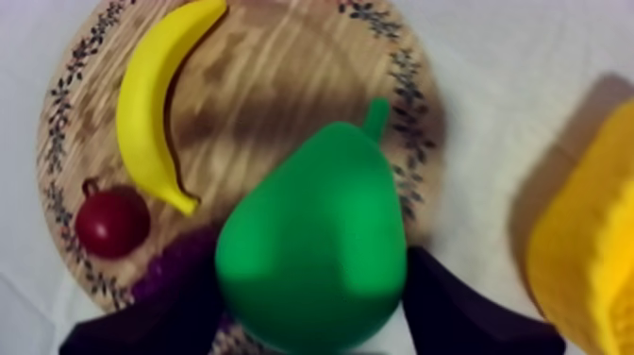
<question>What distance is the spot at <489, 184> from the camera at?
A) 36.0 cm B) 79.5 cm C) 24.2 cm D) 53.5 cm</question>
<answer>C</answer>
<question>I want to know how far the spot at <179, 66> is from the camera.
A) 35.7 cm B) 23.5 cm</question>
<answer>B</answer>
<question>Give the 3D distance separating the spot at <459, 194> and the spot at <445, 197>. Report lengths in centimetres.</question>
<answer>1.1 cm</answer>
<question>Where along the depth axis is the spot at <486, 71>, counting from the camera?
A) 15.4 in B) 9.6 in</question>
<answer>B</answer>
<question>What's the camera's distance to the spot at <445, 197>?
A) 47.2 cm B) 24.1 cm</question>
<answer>B</answer>
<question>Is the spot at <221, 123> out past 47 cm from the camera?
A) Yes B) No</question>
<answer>B</answer>
